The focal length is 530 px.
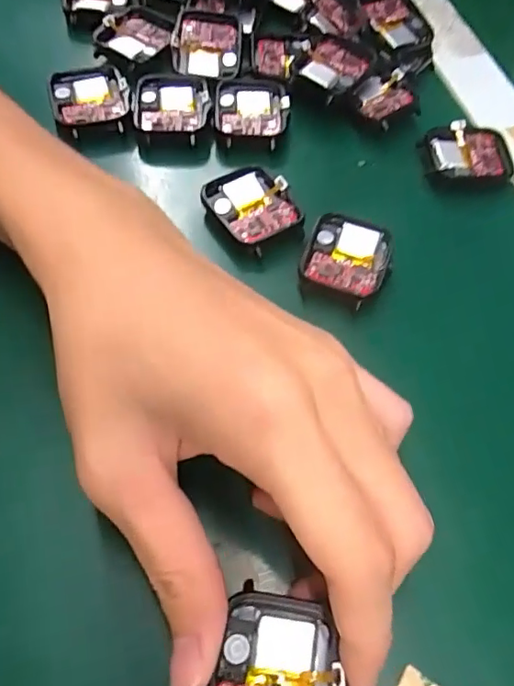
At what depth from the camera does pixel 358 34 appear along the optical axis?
306mm

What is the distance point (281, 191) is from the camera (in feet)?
0.824

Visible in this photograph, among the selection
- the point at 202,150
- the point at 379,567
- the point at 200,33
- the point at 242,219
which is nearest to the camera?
the point at 379,567

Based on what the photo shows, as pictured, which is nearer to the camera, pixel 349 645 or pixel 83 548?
pixel 349 645

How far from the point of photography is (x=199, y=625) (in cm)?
14.2

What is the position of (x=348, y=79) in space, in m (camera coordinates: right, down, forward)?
(0.049, -0.138, 0.280)

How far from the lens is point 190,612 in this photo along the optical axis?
0.143m

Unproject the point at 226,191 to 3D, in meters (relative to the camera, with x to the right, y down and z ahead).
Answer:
(-0.014, -0.070, 0.251)

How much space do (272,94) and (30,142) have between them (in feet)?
0.443

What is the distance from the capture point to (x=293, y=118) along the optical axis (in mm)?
280

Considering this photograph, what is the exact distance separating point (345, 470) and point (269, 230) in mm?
139

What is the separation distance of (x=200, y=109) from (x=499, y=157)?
6.18 inches

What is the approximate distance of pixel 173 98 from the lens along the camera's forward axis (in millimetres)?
284

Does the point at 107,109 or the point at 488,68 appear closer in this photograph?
the point at 107,109

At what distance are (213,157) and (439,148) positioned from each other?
11.7 cm

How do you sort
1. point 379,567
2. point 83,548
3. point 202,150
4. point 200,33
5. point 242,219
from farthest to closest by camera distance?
point 200,33
point 202,150
point 242,219
point 83,548
point 379,567

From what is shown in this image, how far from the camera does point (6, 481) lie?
0.188 m

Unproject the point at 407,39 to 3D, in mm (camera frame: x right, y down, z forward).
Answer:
(88, -174, 306)

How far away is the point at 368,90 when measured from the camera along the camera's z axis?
0.962 feet

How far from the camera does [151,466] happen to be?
152 millimetres

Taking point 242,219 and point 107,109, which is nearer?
point 242,219

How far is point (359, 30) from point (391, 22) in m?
0.021

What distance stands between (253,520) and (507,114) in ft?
0.882
